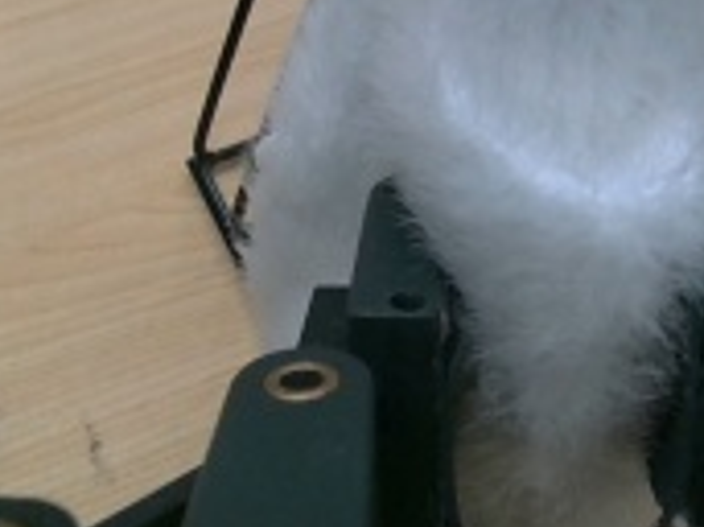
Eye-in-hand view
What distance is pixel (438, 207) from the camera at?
8.4 cm
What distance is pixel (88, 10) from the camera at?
30.6 cm
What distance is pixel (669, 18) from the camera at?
8.1 cm
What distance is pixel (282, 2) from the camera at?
30.2 cm
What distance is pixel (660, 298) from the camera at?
7.7 cm
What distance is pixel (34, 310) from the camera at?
23.2 cm
